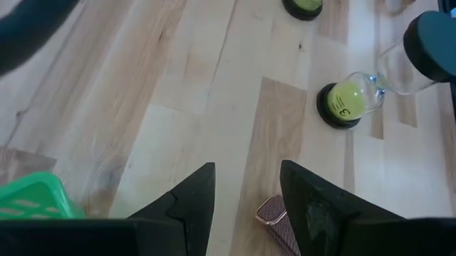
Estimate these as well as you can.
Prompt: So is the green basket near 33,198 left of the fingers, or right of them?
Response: Easy: left.

